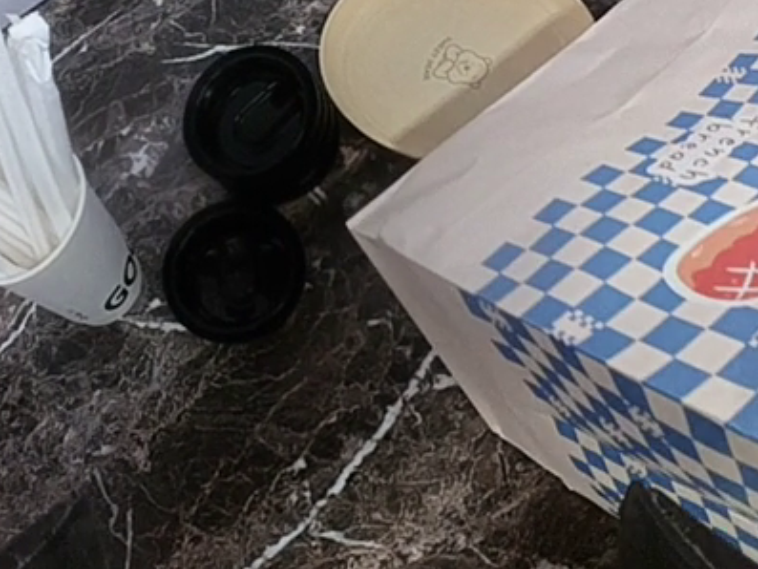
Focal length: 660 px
How much does the wrist need to advance for the fingertips to be even with the round black lid near column 235, row 258? (Unit: cm) -> 29.0 centimetres.
If you want to line up with the round black lid near column 235, row 258, is it a left or a right move? -> Left.
